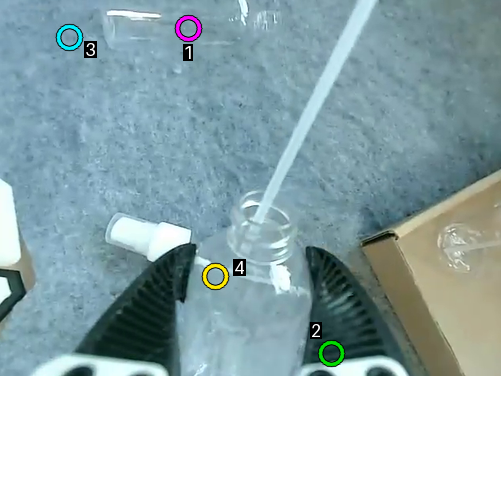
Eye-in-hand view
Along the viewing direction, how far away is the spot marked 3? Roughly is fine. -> 23 cm, roughly.
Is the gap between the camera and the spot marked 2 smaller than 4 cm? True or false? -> false
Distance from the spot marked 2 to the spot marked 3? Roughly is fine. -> Roughly 24 cm.
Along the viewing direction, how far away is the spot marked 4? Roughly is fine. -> Roughly 11 cm from the viewpoint.
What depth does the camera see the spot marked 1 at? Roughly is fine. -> 25 cm or so.
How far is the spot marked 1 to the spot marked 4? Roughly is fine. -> They're about 20 cm apart.
